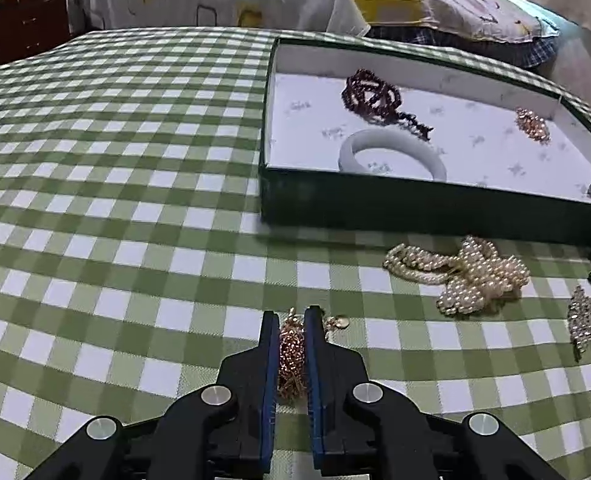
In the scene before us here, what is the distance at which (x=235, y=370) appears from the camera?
0.090m

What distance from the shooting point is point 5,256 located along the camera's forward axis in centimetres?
15.4

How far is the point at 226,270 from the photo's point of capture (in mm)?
167

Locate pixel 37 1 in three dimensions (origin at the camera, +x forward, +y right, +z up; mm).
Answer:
(1290, -1349, 1233)

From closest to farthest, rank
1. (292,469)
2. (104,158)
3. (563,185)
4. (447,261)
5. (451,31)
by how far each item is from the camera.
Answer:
(292,469) → (447,261) → (104,158) → (563,185) → (451,31)

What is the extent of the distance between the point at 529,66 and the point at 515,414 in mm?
1603

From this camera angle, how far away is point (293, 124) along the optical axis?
10.24 inches

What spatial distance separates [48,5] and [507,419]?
2274 mm

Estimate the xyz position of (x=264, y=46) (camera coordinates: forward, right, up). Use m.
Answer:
(0.391, -0.036, 0.224)

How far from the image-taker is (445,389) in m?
0.135

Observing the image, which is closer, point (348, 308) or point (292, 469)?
point (292, 469)

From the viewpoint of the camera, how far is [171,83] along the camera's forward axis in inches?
11.89

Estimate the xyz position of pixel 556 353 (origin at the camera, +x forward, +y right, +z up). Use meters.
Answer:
(0.147, 0.130, -0.058)

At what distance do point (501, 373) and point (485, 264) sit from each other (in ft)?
0.173

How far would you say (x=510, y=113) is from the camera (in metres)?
0.338

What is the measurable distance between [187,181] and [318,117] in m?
0.117

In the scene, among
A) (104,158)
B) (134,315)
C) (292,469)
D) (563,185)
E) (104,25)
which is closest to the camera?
(292,469)

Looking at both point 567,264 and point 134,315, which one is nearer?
point 134,315

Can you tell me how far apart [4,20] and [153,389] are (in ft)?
7.117

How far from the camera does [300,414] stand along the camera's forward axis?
0.410 ft

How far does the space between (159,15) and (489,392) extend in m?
1.216

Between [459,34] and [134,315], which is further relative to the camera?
[459,34]

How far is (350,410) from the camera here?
7.6cm
